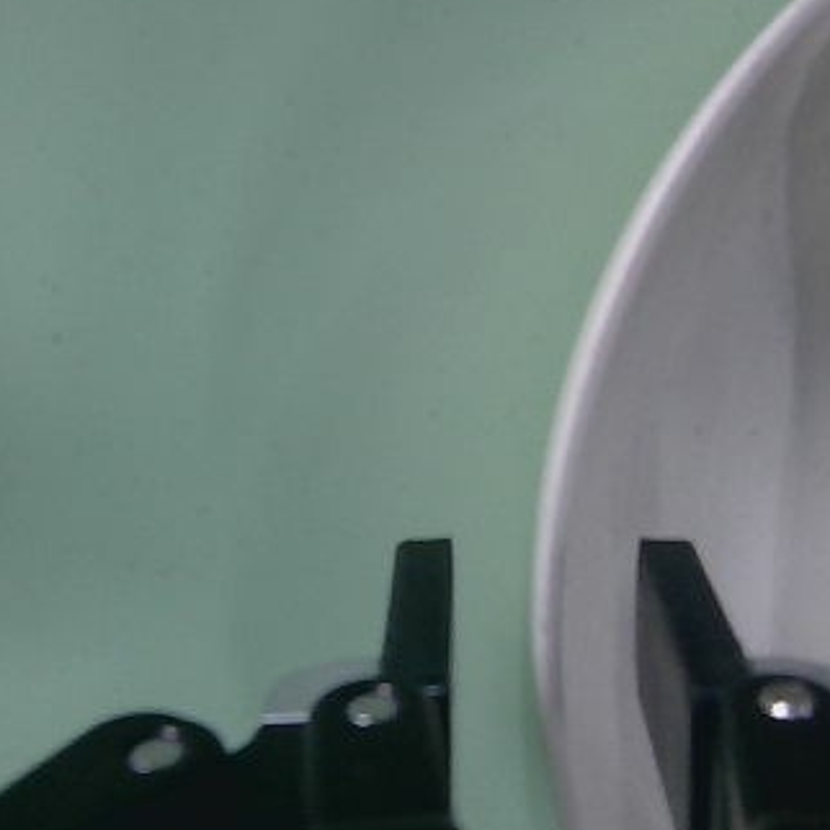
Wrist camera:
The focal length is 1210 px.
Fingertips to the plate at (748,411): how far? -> The gap is 39 mm.
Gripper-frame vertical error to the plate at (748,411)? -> It's 26 mm up in the gripper's frame.
